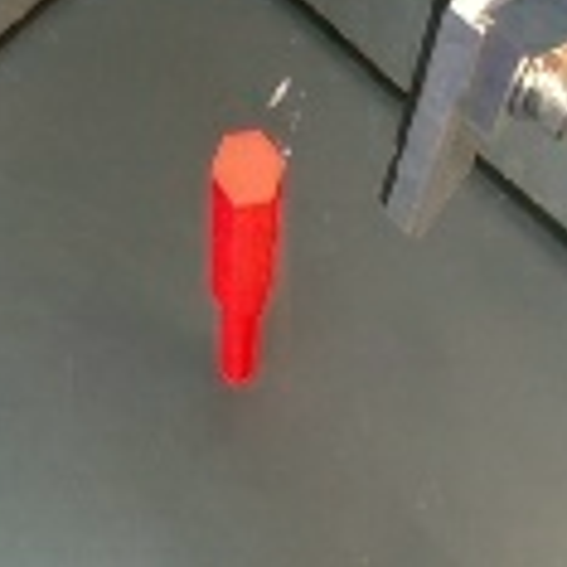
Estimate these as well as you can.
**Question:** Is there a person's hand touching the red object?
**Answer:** No, there is no hand in view.

**Question:** Find the real distance, not the image one, between the red stick at pixel column 239, row 249 and point column 70, row 516. (in inches) Roughly is fine. Digits only.
**Answer:** 4

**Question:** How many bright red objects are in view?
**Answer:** Just one

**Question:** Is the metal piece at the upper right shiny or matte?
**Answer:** Shiny

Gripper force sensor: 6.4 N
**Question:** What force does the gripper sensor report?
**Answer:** 6.4 N

